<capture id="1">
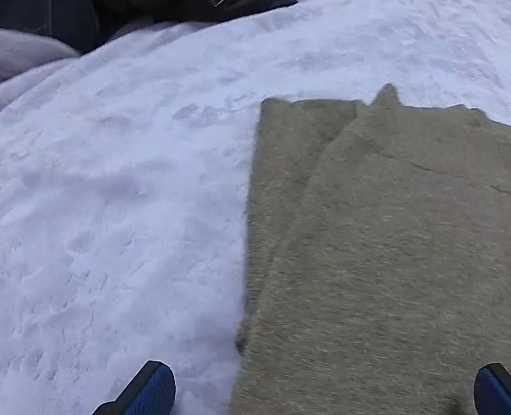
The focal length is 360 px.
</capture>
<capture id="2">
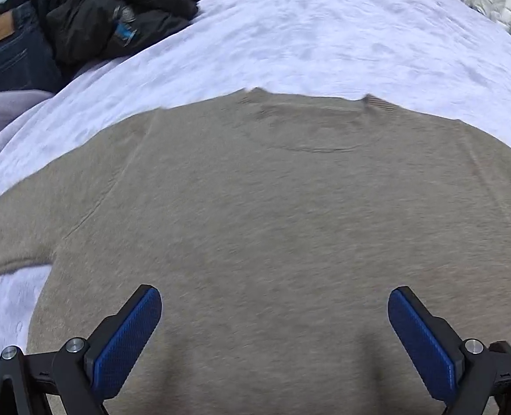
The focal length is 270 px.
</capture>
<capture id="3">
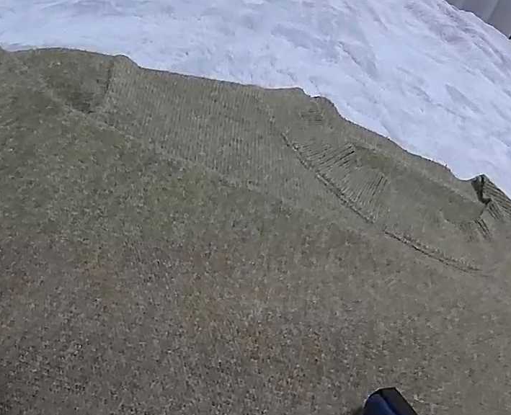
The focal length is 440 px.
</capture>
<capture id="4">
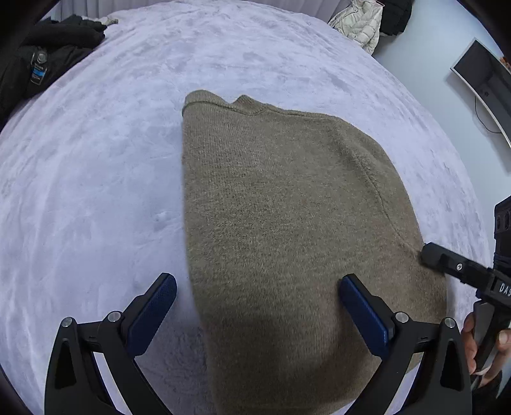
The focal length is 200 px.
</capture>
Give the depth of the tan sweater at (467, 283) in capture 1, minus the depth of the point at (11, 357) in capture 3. 49 mm.
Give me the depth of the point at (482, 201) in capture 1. Approx. 180 mm.
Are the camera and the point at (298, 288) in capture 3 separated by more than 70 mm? Yes.
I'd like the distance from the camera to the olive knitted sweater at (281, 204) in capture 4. Approx. 129 mm.
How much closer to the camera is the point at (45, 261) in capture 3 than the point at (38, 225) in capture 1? 82 mm.
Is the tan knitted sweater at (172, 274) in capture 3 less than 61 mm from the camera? No.
